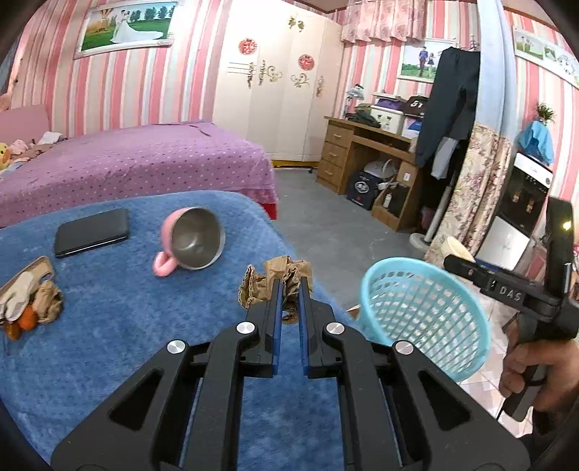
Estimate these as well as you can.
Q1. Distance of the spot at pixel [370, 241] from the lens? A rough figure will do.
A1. Roughly 143 cm

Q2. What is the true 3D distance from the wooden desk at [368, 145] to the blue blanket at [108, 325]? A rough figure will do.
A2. Roughly 198 cm

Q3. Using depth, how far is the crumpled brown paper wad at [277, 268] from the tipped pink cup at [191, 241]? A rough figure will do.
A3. Roughly 20 cm

